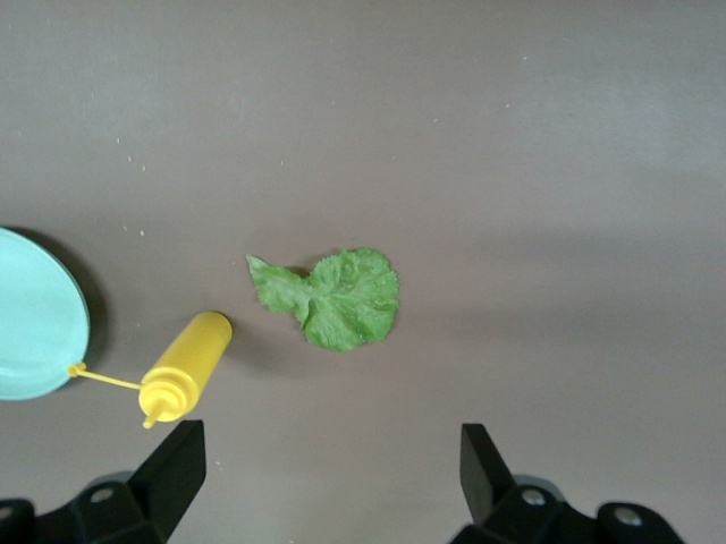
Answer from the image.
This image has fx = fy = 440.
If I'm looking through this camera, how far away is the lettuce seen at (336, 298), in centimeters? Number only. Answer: 47.3
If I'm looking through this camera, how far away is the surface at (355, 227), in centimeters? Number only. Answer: 46.4
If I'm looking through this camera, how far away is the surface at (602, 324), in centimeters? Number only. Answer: 49.5
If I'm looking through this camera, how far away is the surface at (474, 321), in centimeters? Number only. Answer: 49.4
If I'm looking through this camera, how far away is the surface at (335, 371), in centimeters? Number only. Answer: 51.0
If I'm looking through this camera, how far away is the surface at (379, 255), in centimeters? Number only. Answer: 47.0
